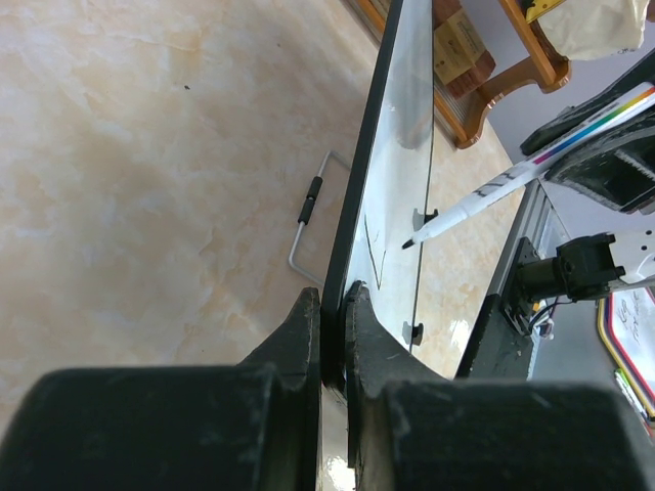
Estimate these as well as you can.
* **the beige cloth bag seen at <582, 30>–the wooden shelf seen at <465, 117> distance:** 0.192 meters
